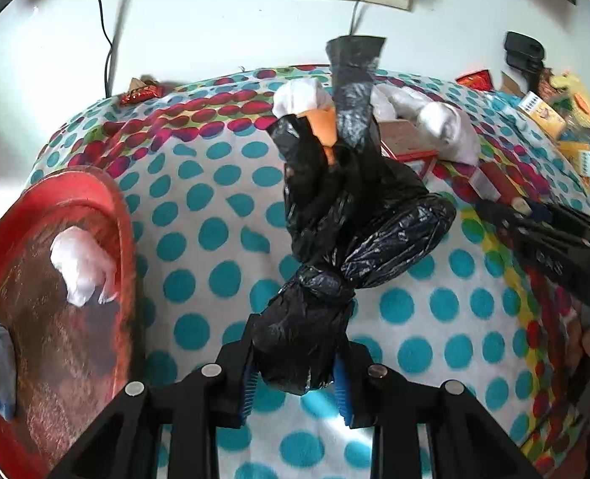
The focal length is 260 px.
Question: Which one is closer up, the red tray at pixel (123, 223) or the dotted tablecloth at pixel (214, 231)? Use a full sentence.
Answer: In this photo, of the red tray at pixel (123, 223) and the dotted tablecloth at pixel (214, 231), the one closer to the camera is the red tray.

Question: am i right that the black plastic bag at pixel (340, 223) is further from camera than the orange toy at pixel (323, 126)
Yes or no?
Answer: No.

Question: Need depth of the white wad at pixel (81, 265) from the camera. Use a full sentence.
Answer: The distance between the lens and the white wad at pixel (81, 265) is 13 centimeters.

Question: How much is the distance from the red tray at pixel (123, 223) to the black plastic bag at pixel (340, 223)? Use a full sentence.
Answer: The Euclidean distance from the red tray at pixel (123, 223) to the black plastic bag at pixel (340, 223) measures 14 centimeters.

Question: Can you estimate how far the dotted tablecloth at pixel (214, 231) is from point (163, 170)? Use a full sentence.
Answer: A straight line from point (163, 170) to the dotted tablecloth at pixel (214, 231) would be 9 centimeters long.

